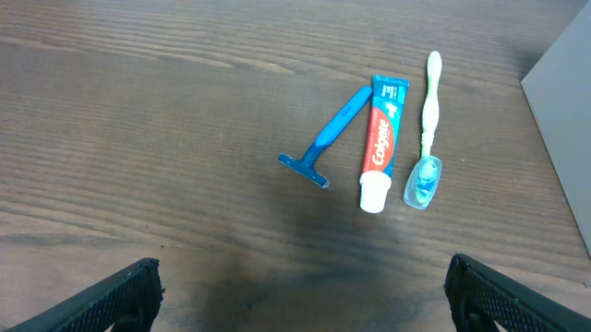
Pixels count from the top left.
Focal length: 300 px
I want to know how far the surface at (x=46, y=119) is from the camera. (in cm) 25.2 cm
farther from camera: the surface at (x=515, y=76) than the surface at (x=148, y=166)? Reply YES or NO. YES
Work out how far the surface at (x=453, y=35) is from the camera's viewpoint. (in cm) 33.9 cm
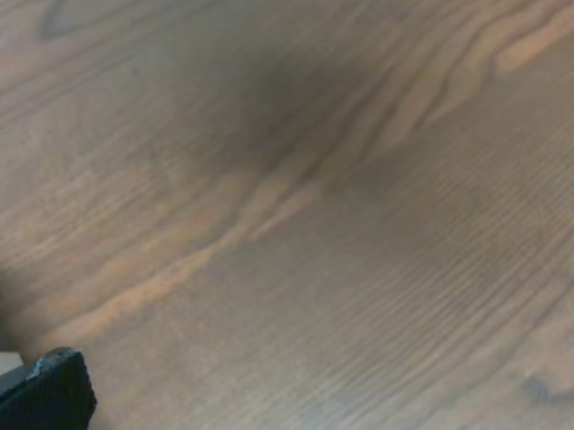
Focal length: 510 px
I want to know how far the surface at (x=62, y=94) is from the camera. (in cm) 43.2 cm
Work out how far the surface at (x=383, y=255) is from the camera's viewpoint. (in cm) 35.4 cm
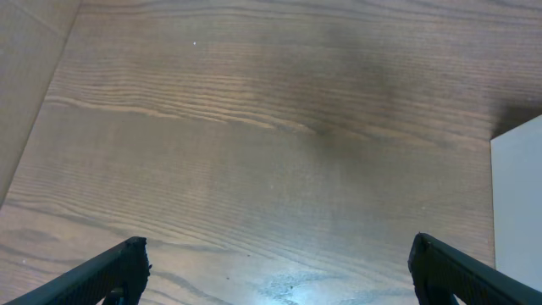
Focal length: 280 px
I want to know how far the surface at (x=522, y=108) is from the camera. (in cm) 35.2 cm
Work out how far the surface at (x=103, y=270) is from the camera's viewpoint. (in cm) 7.2 cm
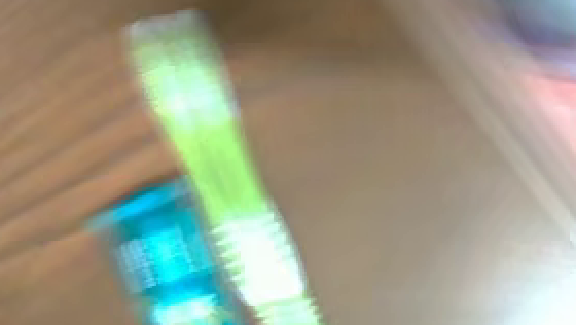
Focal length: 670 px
I want to know how far the surface at (x=574, y=177) is from the camera. (in cm) 23.5 cm
Work out how far the surface at (x=476, y=272) is from the camera's viewpoint. (in cm) 24.5 cm
